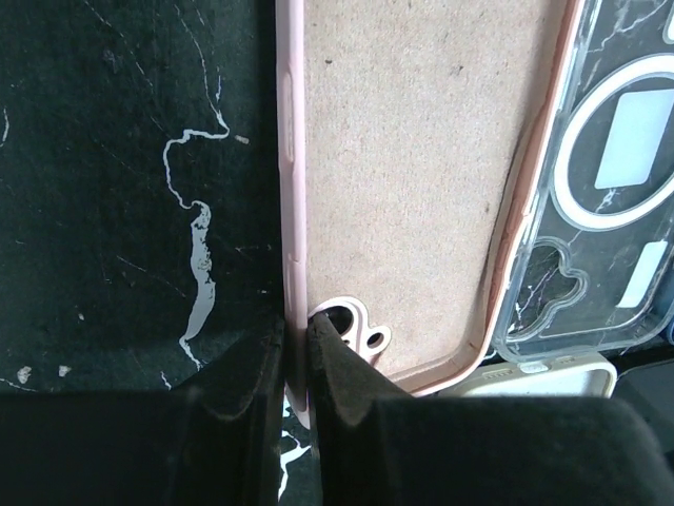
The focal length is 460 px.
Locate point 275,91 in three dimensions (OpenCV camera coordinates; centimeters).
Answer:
(-1.6, -4.1, 11.4)

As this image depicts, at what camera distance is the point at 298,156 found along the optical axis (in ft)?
0.383

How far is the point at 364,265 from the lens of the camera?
5.58 inches

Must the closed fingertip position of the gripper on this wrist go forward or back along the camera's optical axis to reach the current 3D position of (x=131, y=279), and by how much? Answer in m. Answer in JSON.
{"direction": "back", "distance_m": 0.019}

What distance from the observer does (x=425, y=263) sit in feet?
0.487

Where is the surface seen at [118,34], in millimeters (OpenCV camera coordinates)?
(-50, -50, 99)

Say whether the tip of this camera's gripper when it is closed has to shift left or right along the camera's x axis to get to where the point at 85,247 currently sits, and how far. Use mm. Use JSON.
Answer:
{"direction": "left", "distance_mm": 56}

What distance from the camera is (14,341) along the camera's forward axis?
12.9 centimetres

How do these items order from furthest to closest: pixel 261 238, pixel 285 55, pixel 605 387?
pixel 605 387, pixel 261 238, pixel 285 55

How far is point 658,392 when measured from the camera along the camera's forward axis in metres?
0.224

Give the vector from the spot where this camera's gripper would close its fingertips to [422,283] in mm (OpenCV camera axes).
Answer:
(42, -9, 3)

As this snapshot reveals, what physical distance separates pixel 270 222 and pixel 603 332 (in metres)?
0.147

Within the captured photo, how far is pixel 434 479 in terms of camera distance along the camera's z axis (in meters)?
0.031

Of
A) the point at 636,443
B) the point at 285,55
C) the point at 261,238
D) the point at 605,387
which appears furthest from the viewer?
the point at 605,387

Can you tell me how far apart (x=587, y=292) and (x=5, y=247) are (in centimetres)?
19.4

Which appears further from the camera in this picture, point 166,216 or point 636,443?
point 166,216

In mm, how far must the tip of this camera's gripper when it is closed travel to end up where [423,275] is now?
43

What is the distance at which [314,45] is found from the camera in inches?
4.23

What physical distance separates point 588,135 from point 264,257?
0.105m

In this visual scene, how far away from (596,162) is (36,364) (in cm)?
18.7

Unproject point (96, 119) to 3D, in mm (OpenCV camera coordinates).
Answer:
(-59, -33, 107)

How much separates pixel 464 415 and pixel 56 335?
0.137 metres

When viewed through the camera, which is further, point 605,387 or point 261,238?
point 605,387

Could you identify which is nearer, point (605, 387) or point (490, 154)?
point (490, 154)

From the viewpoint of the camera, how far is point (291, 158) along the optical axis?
4.62 inches

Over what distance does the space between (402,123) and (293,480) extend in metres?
0.154

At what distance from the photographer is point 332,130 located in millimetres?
119
